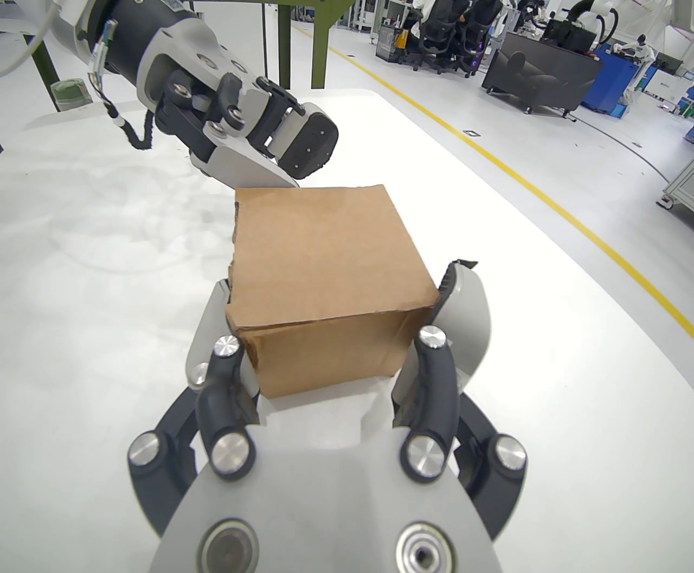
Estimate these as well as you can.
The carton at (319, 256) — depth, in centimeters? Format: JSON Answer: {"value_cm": 11.1}
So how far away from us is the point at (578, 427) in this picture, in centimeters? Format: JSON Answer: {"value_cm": 14.4}
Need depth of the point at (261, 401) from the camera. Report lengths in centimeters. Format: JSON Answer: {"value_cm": 14.7}
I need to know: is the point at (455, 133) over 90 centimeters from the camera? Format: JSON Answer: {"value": true}
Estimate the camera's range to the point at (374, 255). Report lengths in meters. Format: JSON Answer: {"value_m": 0.114}
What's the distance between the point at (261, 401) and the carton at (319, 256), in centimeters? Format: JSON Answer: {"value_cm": 9.4}
